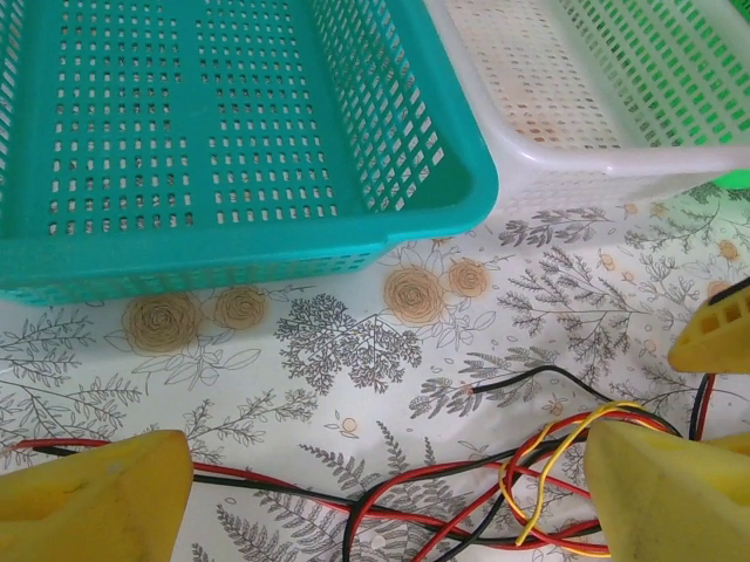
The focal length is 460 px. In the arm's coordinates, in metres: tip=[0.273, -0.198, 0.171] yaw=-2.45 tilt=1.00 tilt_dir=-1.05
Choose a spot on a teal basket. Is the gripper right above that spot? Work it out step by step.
Teal basket: pixel (236, 251)
Spot straight below the gripper: (306, 504)
Error right in the picture ≈ -0.042 m
Error up in the picture ≈ 0.073 m
Picture right, in the arm's axes = (cos(yaw), sin(yaw)) = (cos(-2.45), sin(-2.45)) = (-0.770, -0.638)
Picture up, in the arm's axes = (-sin(yaw), cos(yaw)) = (0.638, -0.770)
Move = error right · picture right + error up · picture up = -0.042 · (-0.770, -0.638) + 0.073 · (0.638, -0.770) = (0.079, -0.029) m
New position = tip + move = (0.273, -0.198) + (0.079, -0.029) = (0.352, -0.227) m
Length of the move = √(0.079² + (-0.029)²) = 0.084 m
Lined up (within 0.02 m)? 0.084 ≥ 0.02, so no
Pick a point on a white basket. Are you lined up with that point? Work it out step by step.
White basket: pixel (586, 158)
Spot straight below the gripper: (306, 504)
Error right in the picture ≈ 0.117 m
Error up in the picture ≈ 0.150 m
Picture right, in the arm's axes = (cos(yaw), sin(yaw)) = (cos(-2.45), sin(-2.45)) = (-0.770, -0.638)
Picture up, in the arm's axes = (-sin(yaw), cos(yaw)) = (0.638, -0.770)
Move = error right · picture right + error up · picture up = 0.117 · (-0.770, -0.638) + 0.150 · (0.638, -0.770) = (0.006, -0.190) m
New position = tip + move = (0.273, -0.198) + (0.006, -0.190) = (0.279, -0.388) m
Length of the move = √(0.006² + (-0.190)²) = 0.190 m
Lined up (within 0.02 m)? 0.190 ≥ 0.02, so no
